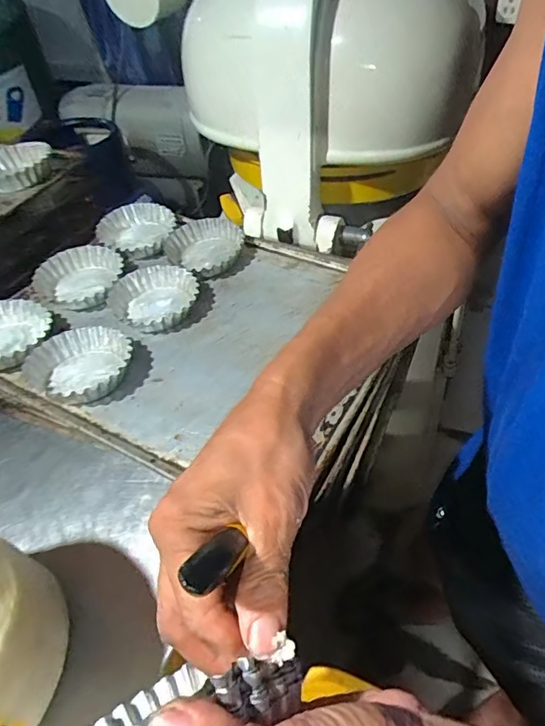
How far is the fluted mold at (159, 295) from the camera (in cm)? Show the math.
Endpoints: (106, 299), (197, 299)
True size ≈ 10.9 cm
Size in the image = 197 - 106 = 91 px
Focal length ≈ 480 px
Distance from the camera = focal length · true size / size in the image = 480 · 10.9 / 91 = 57.5 cm
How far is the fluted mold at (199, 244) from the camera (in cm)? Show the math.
Endpoints: (163, 244), (244, 244)
True size ≈ 10.9 cm
Size in the image = 244 - 163 = 81 px
Distance from the camera = focal length · true size / size in the image = 480 · 10.9 / 81 = 64.6 cm
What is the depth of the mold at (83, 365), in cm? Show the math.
Endpoints: (22, 364), (128, 364)
True size ≈ 11.2 cm
Size in the image = 128 - 22 = 106 px
Distance from the camera = focal length · true size / size in the image = 480 · 11.2 / 106 = 50.7 cm
